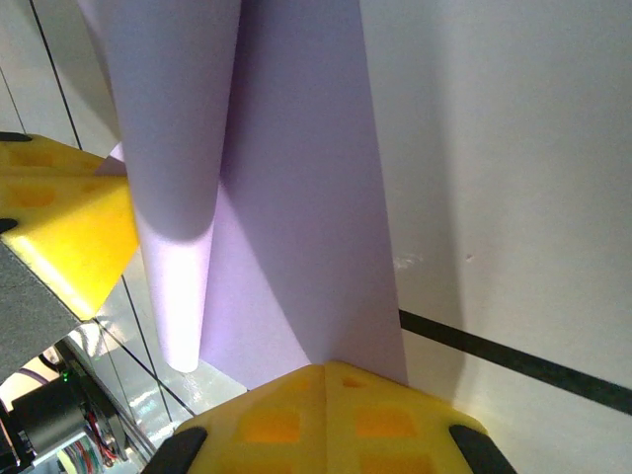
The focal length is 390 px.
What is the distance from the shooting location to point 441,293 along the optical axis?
6.3 cm

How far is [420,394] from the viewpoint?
0.073m

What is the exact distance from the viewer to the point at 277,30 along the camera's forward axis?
0.222ft

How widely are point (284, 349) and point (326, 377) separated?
0.025 meters

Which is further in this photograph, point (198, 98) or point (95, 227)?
point (95, 227)

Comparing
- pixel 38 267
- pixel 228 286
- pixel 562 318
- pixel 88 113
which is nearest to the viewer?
pixel 562 318

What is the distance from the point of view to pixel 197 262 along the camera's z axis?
0.099 meters

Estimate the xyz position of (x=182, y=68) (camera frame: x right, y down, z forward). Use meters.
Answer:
(-0.021, -0.027, 0.061)

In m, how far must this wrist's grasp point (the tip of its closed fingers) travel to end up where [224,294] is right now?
0.042

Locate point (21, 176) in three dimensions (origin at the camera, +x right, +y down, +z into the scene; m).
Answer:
(-0.078, -0.017, 0.102)

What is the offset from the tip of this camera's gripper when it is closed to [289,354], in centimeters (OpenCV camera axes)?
(-0.9, -0.5, 1.0)

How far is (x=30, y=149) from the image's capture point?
0.376 ft

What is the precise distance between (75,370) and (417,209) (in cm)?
49.7

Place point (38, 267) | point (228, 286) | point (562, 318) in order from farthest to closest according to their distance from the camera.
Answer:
point (228, 286) > point (38, 267) > point (562, 318)

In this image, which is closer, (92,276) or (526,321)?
(526,321)

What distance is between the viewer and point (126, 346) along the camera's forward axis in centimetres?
24.1

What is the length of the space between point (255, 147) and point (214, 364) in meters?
0.092

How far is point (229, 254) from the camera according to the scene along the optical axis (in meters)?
0.107

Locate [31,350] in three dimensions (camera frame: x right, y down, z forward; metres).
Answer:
(-0.079, 0.030, 0.107)

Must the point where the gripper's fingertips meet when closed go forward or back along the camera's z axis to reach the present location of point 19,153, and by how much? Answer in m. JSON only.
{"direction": "forward", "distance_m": 0.020}

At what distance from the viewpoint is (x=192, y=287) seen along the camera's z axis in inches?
4.12

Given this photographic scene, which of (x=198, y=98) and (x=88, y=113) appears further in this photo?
(x=88, y=113)

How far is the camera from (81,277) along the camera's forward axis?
0.336 feet

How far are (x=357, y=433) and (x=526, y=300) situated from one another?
0.033m

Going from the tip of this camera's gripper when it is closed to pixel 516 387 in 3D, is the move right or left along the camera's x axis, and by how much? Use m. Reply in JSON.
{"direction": "right", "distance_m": 0.029}

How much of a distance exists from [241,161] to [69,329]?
7.2cm
